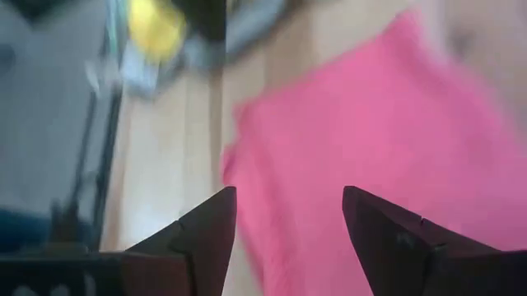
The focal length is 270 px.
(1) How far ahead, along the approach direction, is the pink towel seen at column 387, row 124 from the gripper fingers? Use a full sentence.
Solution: The along-axis distance from the fingertips to the pink towel works out to 7.9 cm.
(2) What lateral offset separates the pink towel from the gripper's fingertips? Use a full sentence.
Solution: Taken left-right from the claw, the pink towel is located 7.2 cm to the right.
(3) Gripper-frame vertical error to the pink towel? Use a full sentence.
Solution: The up/down offset of the pink towel from the tool axis, in the gripper's own frame, is 0.8 cm up.
